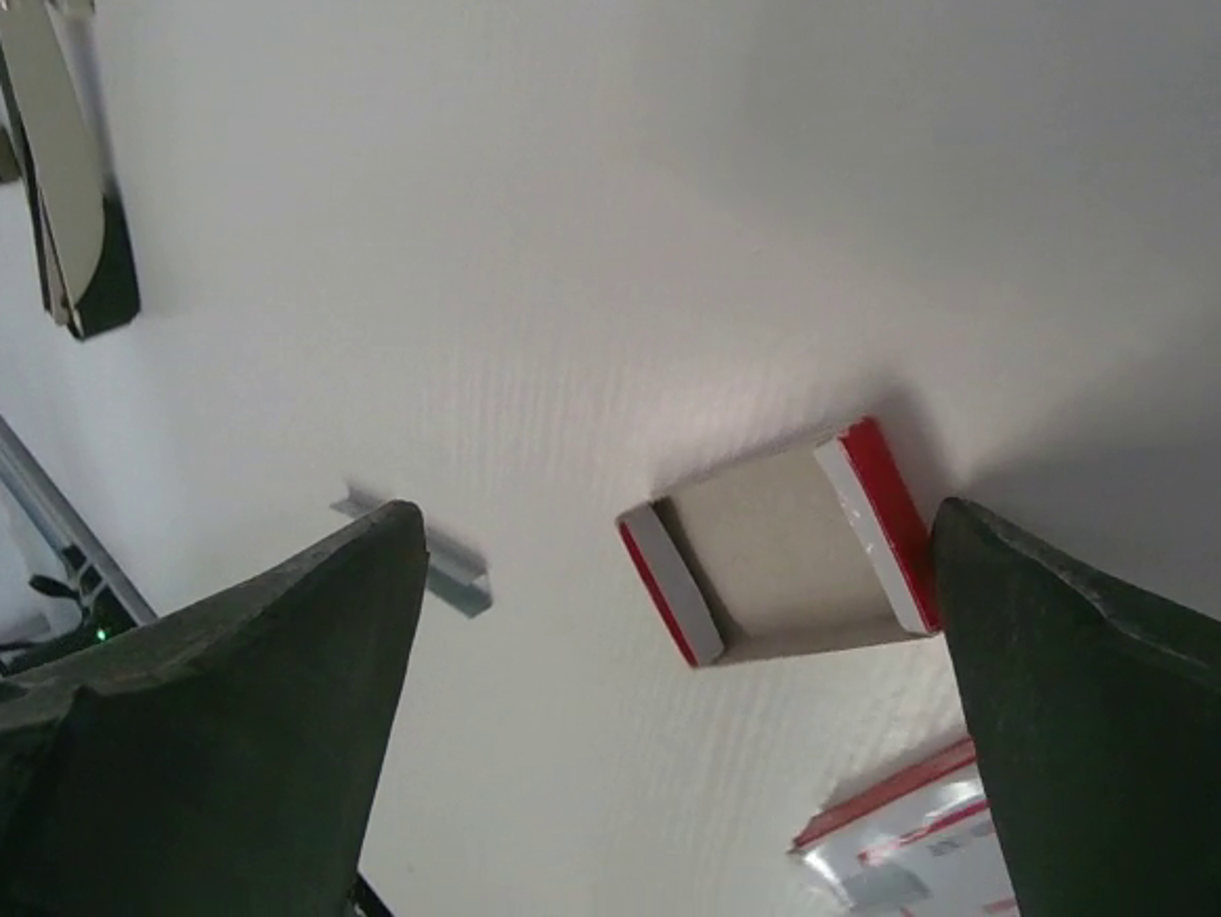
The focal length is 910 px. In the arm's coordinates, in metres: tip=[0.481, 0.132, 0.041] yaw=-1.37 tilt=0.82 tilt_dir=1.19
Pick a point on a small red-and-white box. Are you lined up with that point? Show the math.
Small red-and-white box: pixel (777, 550)
Where the gripper would land, going straight down: (784, 451)
Error right in the picture ≈ -0.001 m
Error up in the picture ≈ -0.023 m
Picture right, in the arm's axes = (cos(yaw), sin(yaw)) = (cos(-1.37), sin(-1.37)) = (0.199, -0.980)
Picture up, in the arm's axes = (-sin(yaw), cos(yaw)) = (0.980, 0.199)
Move = error right × picture right + error up × picture up = -0.001 × (0.199, -0.980) + (-0.023) × (0.980, 0.199) = (-0.023, -0.004) m
Goal = tip + move = (0.481, 0.132) + (-0.023, -0.004) = (0.458, 0.128) m
Length of the move = √((-0.023)² + (-0.004)²) = 0.023 m
Lined up (within 0.02 m)? 0.023 ≥ 0.02, so no
